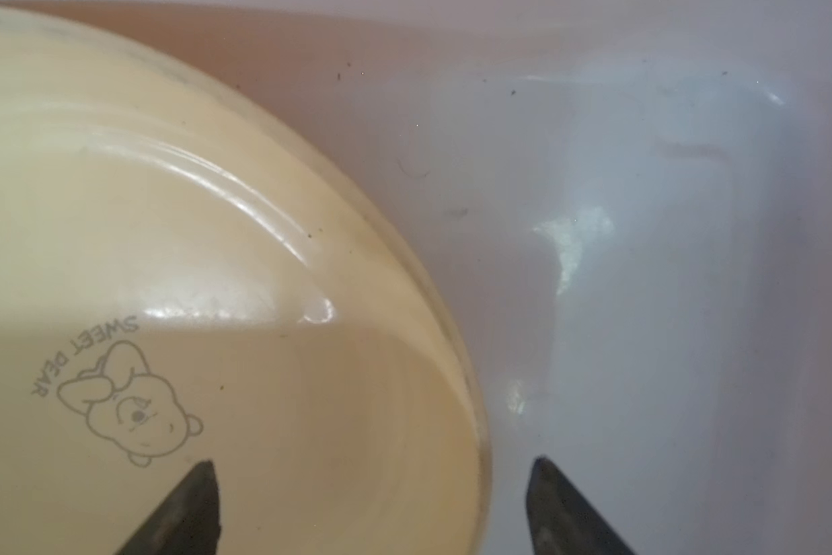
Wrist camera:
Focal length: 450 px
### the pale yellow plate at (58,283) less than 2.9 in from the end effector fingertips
no

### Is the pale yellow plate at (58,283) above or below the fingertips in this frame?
above

